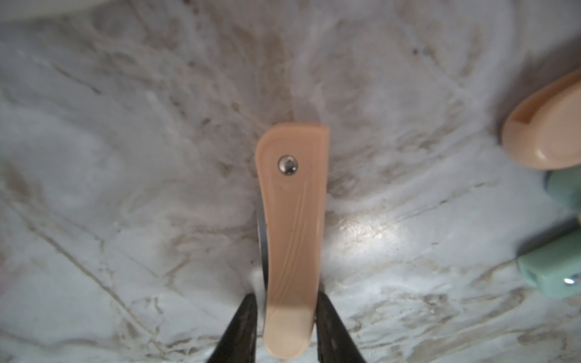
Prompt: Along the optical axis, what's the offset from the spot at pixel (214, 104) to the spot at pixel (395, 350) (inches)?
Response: ~1.8in

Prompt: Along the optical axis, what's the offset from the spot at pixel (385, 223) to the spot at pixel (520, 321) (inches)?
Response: ~0.8in

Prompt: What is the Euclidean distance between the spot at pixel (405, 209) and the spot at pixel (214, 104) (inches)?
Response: ~2.8in

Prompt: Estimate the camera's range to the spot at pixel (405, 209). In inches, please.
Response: ~2.9in

